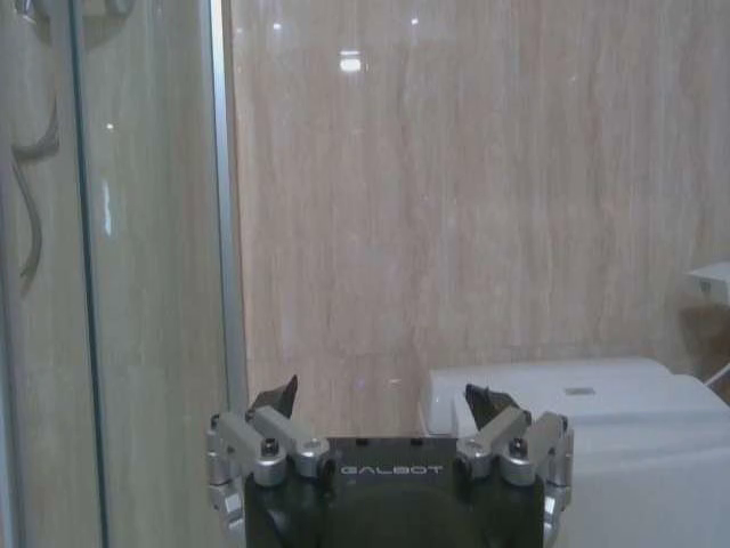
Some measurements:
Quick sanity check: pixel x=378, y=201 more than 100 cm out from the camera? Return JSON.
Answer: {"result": false}
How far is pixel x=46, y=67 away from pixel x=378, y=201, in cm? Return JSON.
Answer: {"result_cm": 68.5}
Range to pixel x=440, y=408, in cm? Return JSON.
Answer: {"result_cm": 56.1}
